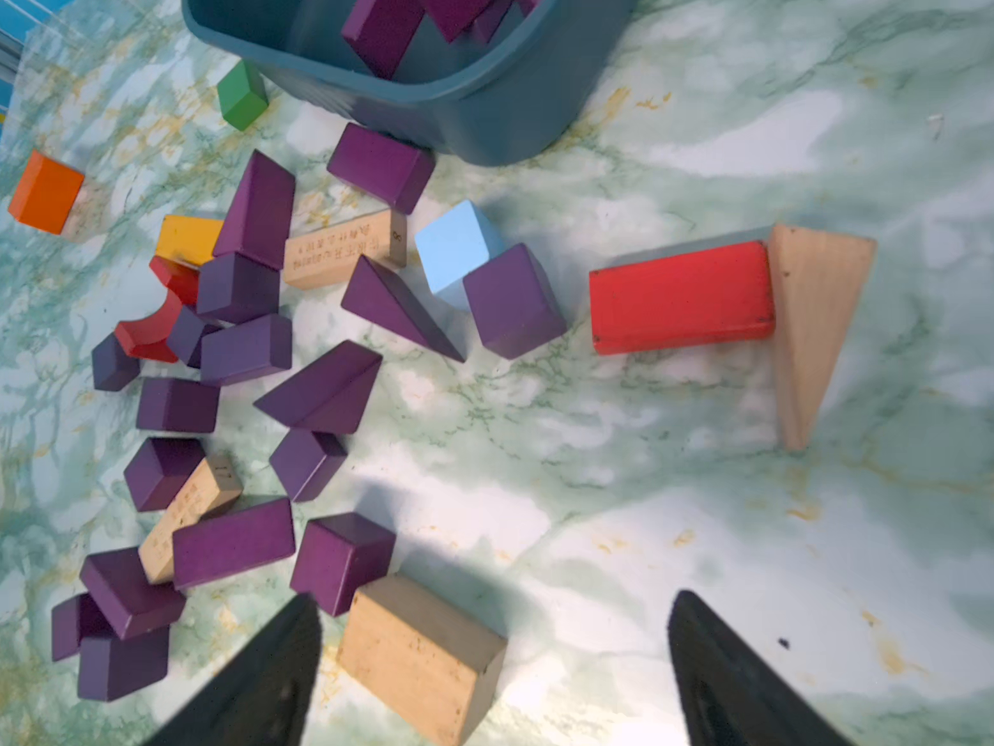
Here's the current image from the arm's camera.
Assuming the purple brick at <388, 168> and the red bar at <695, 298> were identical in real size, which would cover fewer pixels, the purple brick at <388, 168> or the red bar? the purple brick
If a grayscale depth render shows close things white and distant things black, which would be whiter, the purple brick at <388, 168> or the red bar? the red bar
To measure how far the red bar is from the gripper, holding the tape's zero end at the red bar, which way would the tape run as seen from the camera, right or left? left
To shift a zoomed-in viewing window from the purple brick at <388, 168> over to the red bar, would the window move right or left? right
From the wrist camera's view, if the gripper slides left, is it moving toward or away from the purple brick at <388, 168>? toward
